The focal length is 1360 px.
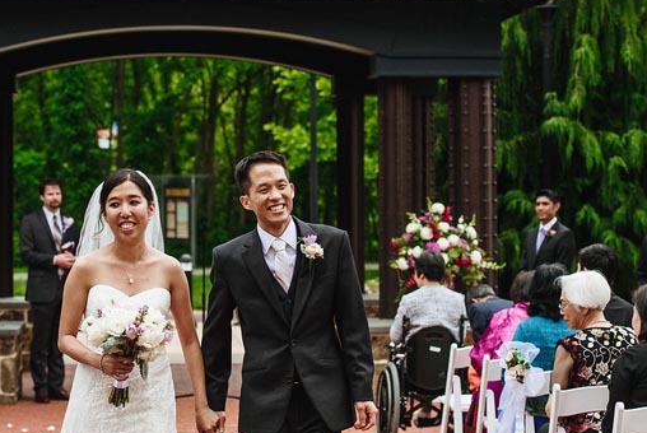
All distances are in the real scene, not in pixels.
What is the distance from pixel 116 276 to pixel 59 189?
8302 mm

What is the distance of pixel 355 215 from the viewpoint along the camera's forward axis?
1696 centimetres

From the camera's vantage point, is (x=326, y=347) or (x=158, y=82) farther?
(x=158, y=82)

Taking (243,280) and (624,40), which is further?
(624,40)

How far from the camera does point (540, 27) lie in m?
21.0

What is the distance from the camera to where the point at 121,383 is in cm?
615

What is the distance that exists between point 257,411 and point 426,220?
313 inches

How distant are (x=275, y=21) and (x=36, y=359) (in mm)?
4363

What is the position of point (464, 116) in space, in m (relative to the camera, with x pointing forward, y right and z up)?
(14.68, 1.51, 1.08)

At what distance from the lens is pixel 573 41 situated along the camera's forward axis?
20784 millimetres

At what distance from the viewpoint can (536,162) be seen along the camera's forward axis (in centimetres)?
2091

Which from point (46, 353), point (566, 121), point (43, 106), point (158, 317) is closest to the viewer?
point (158, 317)

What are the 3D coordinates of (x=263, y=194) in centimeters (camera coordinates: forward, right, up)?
(601, -27, 10)

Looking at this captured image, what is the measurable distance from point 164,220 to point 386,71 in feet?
44.6

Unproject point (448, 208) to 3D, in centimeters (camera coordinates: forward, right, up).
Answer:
(1418, 130, 9)

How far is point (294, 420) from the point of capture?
236 inches

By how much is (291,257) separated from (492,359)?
400cm

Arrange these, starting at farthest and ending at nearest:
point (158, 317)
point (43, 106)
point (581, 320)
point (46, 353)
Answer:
point (43, 106) → point (46, 353) → point (581, 320) → point (158, 317)

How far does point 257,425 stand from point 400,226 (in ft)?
28.4

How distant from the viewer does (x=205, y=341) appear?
20.0 feet

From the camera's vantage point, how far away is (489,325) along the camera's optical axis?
1004cm

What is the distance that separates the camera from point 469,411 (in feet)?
33.7
